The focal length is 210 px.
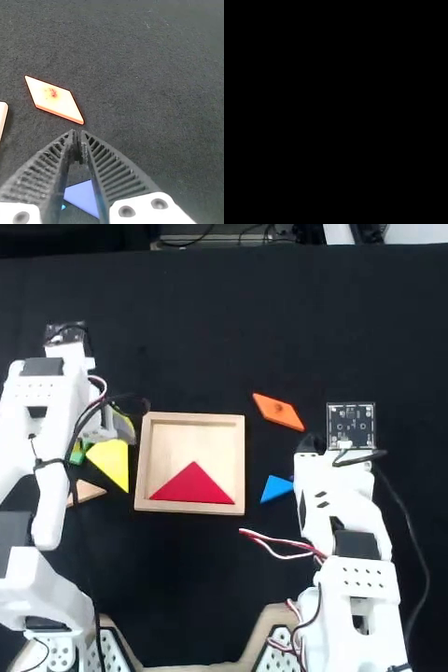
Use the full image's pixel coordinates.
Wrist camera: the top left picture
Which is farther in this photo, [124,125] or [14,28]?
[14,28]

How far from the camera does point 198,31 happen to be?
28.4cm

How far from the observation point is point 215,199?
0.184 m

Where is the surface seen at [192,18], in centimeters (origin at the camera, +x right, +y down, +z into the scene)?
(10.8, -12.6, 29.4)

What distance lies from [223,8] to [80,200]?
1.061 ft

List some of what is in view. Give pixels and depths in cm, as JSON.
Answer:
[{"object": "small blue triangle", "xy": [81, 196], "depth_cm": 15.9}, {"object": "orange parallelogram", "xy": [54, 99], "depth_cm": 19.6}]

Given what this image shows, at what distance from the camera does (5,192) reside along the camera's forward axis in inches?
3.26

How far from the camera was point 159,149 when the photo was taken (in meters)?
0.197

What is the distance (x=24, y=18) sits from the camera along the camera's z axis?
0.253 m

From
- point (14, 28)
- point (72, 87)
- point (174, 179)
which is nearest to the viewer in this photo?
point (174, 179)

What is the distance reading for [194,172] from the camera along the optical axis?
19.2 cm

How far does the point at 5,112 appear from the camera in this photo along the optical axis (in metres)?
0.190

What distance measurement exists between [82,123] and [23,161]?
0.199 ft

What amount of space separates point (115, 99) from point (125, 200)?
0.143 m

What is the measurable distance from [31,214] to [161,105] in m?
0.173

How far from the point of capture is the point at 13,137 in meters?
0.182

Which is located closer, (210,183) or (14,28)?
(210,183)

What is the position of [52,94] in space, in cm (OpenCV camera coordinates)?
(-5.6, -1.6, 19.6)
